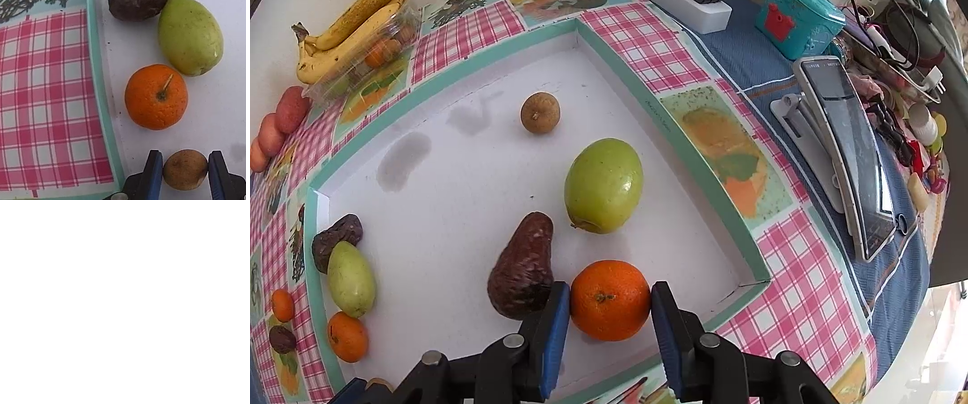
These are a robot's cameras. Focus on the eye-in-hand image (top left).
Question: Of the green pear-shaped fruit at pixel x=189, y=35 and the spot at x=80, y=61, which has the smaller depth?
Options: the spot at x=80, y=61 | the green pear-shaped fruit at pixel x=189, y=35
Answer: the green pear-shaped fruit at pixel x=189, y=35

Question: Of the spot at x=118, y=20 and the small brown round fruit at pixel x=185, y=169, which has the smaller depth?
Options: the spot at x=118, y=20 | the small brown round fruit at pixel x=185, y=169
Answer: the small brown round fruit at pixel x=185, y=169

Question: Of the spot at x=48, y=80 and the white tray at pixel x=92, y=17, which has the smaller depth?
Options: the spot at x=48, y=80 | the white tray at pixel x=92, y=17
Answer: the white tray at pixel x=92, y=17

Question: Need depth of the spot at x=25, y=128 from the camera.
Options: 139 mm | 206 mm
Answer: 139 mm

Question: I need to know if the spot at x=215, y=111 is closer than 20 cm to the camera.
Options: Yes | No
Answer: Yes

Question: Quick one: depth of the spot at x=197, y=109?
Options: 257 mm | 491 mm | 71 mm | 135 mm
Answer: 135 mm

